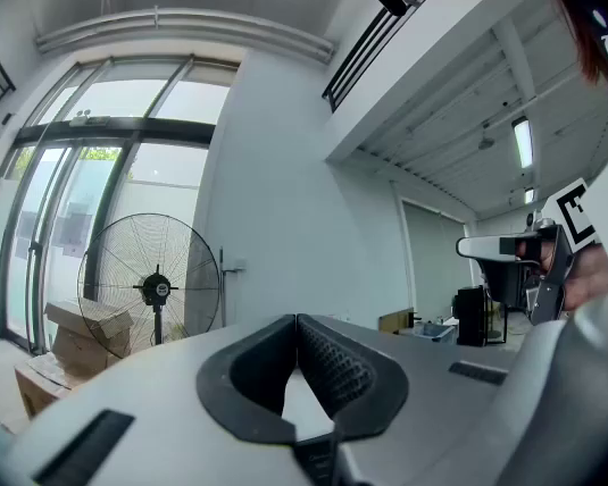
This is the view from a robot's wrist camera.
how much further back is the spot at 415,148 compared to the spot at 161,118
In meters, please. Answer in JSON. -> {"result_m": 0.64}
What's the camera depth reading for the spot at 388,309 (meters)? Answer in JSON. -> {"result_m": 1.91}
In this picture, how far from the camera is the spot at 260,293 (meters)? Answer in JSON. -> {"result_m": 1.30}
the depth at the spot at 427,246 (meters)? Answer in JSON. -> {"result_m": 2.74}
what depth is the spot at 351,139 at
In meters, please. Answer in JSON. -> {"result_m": 1.59}
